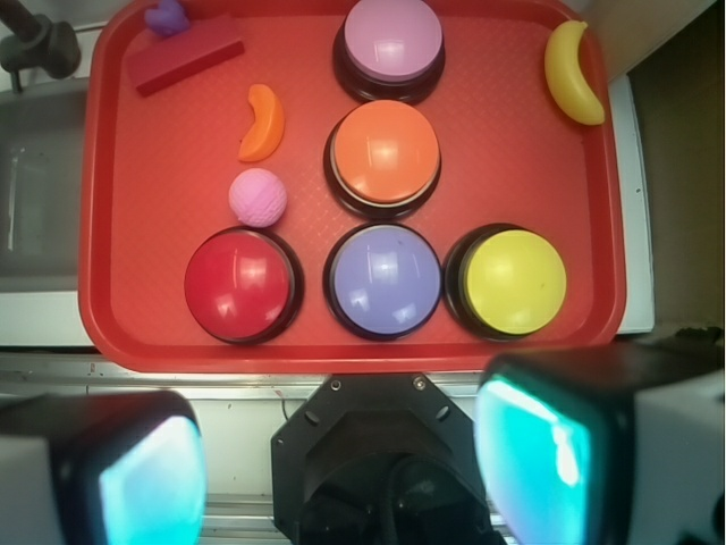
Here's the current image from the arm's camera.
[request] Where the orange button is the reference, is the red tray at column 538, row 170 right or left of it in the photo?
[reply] right
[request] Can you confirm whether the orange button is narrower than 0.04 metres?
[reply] no
